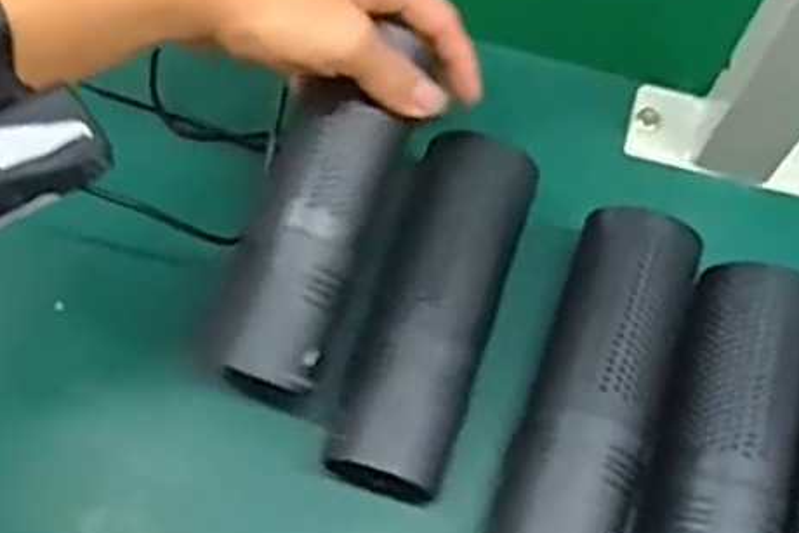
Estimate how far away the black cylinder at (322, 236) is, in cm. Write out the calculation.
Opposite edges: (360, 90), (246, 383)
Actual size ≈ 13.9 cm
Apparent size = √((360 - 246)² + (383 - 90)²) = 314 px
Focal length ≈ 1140 px
Distance = focal length × actual size / apparent size = 1140 × 13.9 / 314 = 50.5 cm
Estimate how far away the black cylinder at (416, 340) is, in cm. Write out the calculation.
Opposite edges: (491, 135), (373, 490)
Actual size ≈ 17.0 cm
Apparent size = √((491 - 373)² + (490 - 135)²) = 374 px
Distance = focal length × actual size / apparent size = 1140 × 17.0 / 374 = 51.8 cm
